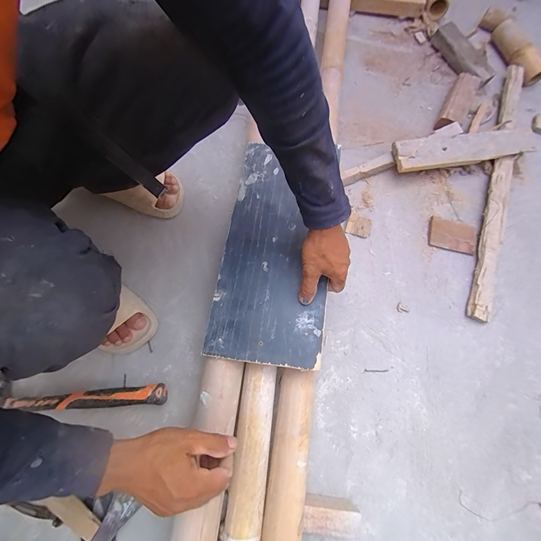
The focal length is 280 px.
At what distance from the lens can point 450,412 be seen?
22.76 inches

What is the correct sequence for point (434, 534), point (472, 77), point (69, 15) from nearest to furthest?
point (69, 15)
point (434, 534)
point (472, 77)

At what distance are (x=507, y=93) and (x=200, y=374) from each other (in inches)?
45.17

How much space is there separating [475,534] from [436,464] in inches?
5.15

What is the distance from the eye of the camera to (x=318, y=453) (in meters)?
0.541

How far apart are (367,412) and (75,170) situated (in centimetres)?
65.9

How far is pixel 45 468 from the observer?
27.5 cm

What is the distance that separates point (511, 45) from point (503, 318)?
87.6 cm

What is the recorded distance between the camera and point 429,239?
0.692 meters

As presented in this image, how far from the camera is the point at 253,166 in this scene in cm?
59.6

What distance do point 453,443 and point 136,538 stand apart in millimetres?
636

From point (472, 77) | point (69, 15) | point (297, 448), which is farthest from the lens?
point (472, 77)

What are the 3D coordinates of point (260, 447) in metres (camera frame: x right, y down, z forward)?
(-0.016, 0.290, 0.447)

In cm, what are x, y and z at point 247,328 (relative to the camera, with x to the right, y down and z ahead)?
(-4.0, 10.1, 47.4)

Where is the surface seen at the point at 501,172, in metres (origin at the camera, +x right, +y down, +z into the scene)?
(0.593, -0.252, 0.713)

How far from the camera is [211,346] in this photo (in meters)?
0.471

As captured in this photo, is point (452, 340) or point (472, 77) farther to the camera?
point (472, 77)

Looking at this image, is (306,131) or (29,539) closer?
(306,131)

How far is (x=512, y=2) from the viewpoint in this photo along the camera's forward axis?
104.6 centimetres

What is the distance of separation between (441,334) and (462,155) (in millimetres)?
448

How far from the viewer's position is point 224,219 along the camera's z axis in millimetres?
689

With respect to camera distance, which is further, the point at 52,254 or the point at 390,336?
the point at 390,336

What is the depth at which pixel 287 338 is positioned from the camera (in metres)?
0.458
